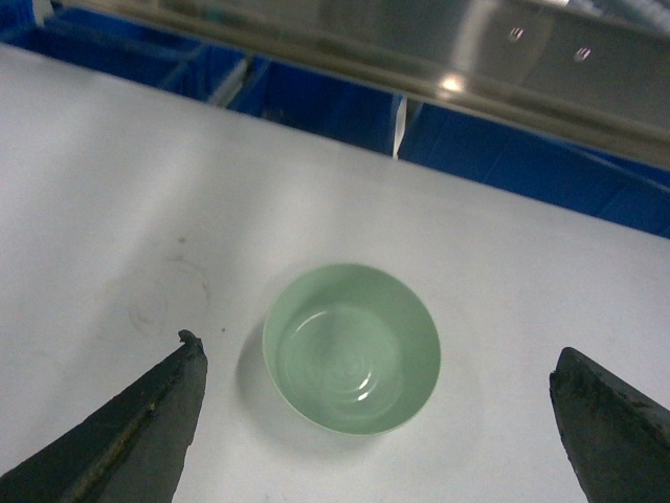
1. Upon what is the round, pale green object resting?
On a white surface.
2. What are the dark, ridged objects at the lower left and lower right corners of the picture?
They are the fingers of a gripper.
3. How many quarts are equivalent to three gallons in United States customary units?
Twelve quarts.
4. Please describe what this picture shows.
The picture shows an empty pale green bowl on a white surface between two dark, ridged gripper fingers, with blue objects and a metallic bar in the background.
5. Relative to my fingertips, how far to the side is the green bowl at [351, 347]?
0.7 centimetres to the left
